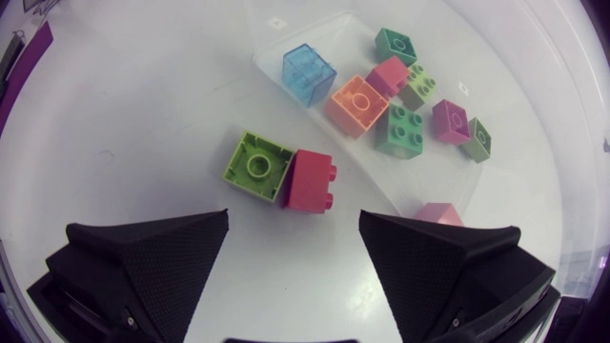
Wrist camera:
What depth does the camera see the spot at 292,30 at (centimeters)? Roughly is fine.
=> 18
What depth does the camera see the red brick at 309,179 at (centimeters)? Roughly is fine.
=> 11
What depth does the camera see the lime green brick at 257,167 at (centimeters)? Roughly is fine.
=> 12
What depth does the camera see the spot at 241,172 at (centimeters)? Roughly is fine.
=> 12
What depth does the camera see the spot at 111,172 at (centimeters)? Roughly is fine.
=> 12
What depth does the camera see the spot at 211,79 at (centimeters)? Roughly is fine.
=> 15
